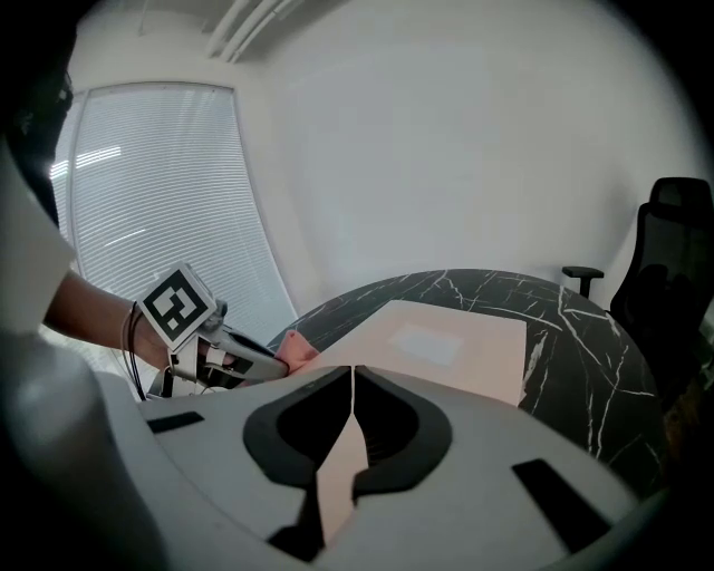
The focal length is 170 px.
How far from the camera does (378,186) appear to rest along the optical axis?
823 mm

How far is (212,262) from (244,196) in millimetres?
476

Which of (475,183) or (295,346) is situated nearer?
(295,346)

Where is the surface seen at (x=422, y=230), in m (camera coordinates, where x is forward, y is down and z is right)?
(0.801, -0.271, 0.332)

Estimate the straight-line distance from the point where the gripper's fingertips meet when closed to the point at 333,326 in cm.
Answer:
34.1

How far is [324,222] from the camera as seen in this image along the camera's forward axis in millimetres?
1103

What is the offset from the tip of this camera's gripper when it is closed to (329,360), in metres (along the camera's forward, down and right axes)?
(0.117, 0.056, -0.031)

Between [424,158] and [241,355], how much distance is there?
94.3 centimetres

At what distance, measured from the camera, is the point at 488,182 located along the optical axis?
0.56m

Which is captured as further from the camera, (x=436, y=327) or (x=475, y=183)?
(x=475, y=183)

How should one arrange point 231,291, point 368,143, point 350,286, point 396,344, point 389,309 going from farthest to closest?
1. point 350,286
2. point 231,291
3. point 368,143
4. point 389,309
5. point 396,344

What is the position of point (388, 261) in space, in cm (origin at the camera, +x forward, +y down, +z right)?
(97.4, -13.1, 18.8)

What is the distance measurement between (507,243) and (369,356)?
0.83 m

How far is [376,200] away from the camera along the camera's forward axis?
0.86m

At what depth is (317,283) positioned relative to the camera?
53.24 inches

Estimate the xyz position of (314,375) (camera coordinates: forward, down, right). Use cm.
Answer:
(9.0, 5.3, -2.5)

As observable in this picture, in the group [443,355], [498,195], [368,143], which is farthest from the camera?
[368,143]

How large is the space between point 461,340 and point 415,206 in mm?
759

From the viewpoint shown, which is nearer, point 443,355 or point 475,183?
point 443,355

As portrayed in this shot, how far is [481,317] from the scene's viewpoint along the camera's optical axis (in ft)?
0.70

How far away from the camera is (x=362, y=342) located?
9.53 inches

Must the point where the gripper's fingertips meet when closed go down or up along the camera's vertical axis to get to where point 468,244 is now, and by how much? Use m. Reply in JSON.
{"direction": "up", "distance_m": 0.239}

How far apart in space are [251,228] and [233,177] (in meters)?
0.36

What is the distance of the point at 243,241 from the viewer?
3.075 feet

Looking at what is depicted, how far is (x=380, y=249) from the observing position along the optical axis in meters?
0.97

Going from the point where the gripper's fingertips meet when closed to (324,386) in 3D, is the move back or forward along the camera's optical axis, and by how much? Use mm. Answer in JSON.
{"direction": "back", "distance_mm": 30}

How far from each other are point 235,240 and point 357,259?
78.4cm
